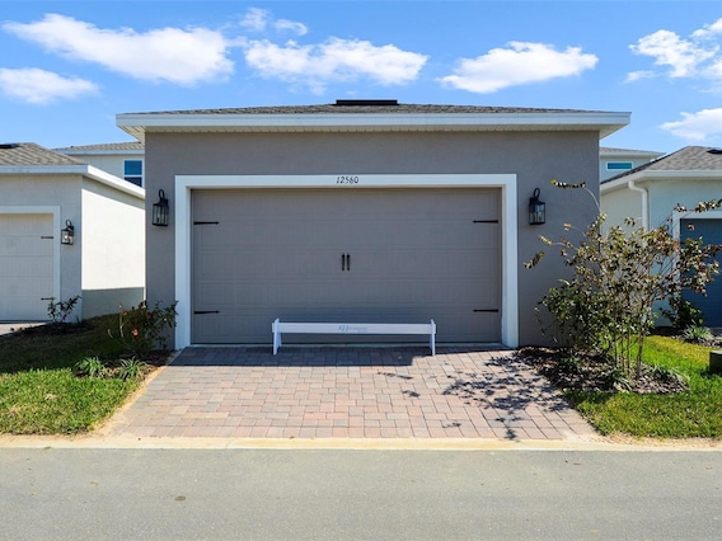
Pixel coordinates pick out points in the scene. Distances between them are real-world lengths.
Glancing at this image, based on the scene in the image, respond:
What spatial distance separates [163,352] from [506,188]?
18.9 ft

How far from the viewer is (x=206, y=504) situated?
10.9ft

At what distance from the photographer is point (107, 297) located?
11.5 meters

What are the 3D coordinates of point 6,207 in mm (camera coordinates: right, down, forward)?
(-7508, -1334, 10330)

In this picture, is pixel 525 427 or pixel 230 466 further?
pixel 525 427

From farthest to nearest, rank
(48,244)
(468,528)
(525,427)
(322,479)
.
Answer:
(48,244) > (525,427) > (322,479) > (468,528)

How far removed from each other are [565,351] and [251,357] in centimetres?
448

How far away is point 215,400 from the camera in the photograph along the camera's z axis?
5476mm

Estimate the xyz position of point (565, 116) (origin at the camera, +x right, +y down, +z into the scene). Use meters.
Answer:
(3.02, -2.29, 7.45)

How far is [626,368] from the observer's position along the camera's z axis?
6.17 m

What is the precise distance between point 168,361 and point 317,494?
4211mm

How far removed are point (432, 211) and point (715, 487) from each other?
505 cm

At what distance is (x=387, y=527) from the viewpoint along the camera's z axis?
306cm

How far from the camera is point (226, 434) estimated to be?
183 inches

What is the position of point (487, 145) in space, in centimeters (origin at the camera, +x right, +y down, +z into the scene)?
(194, -193, 771)

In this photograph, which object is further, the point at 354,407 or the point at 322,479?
the point at 354,407

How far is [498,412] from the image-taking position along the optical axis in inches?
206

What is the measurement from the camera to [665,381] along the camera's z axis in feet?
19.3

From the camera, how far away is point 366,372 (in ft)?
21.1

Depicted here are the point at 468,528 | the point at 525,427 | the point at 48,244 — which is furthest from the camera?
the point at 48,244

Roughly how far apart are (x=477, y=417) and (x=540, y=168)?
14.2ft

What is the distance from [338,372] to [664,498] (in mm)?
3786

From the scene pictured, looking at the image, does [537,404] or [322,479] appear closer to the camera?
[322,479]
